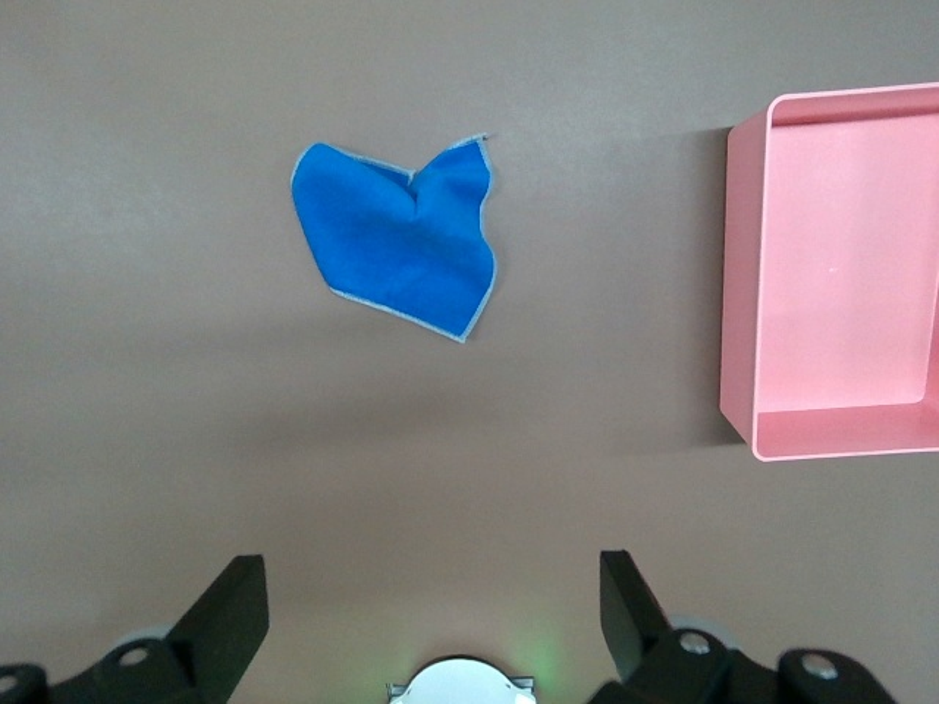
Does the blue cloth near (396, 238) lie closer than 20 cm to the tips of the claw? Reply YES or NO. NO
